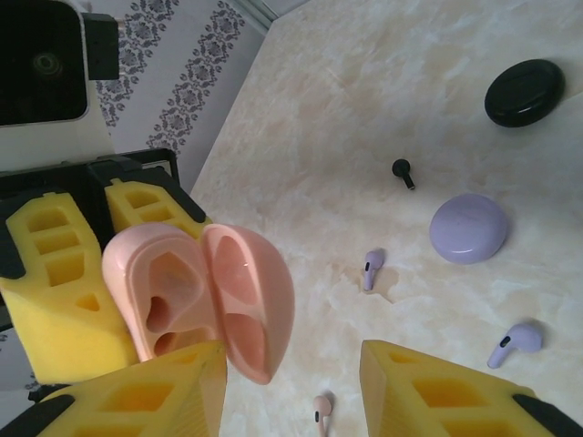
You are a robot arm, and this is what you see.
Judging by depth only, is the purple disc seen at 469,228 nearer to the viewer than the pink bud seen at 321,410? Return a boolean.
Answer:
True
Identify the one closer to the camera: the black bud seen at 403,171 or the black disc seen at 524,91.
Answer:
black disc
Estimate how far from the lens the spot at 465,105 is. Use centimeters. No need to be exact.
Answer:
30
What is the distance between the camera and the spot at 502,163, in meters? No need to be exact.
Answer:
0.26
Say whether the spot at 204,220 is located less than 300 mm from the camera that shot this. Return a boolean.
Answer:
True
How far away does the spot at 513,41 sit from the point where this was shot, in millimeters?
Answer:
288
